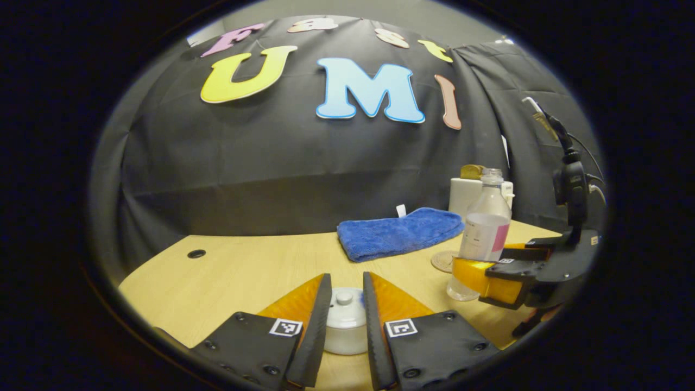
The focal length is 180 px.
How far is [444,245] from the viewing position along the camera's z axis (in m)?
0.382

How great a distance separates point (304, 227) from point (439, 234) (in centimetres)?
39.1

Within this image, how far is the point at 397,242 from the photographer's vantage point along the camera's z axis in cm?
37.8

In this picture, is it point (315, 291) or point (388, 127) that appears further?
point (388, 127)

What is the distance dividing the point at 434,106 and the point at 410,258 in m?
0.624

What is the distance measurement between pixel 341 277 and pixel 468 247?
0.704ft

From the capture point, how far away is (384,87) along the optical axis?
46.9 centimetres

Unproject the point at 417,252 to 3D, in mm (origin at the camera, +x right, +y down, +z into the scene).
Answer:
(162, 134, 367)

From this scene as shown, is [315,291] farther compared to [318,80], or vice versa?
[318,80]

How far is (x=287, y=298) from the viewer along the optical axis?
9.7 cm

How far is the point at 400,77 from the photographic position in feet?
1.543

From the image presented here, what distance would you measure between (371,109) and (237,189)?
0.495 meters

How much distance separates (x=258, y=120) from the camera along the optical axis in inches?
16.39

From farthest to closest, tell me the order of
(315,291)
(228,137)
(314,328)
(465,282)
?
(228,137)
(465,282)
(315,291)
(314,328)

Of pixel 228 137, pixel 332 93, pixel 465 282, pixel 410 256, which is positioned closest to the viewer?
pixel 465 282

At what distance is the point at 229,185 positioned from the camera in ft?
1.393

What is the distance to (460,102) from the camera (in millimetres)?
546

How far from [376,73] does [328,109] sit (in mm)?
265

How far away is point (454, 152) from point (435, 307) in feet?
2.055

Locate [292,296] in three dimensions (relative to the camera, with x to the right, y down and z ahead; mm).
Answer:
(-39, 76, 101)

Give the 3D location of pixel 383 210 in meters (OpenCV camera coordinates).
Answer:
(0.114, 0.034, 0.547)

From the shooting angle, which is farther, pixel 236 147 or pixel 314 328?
pixel 236 147

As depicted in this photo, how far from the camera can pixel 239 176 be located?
428mm
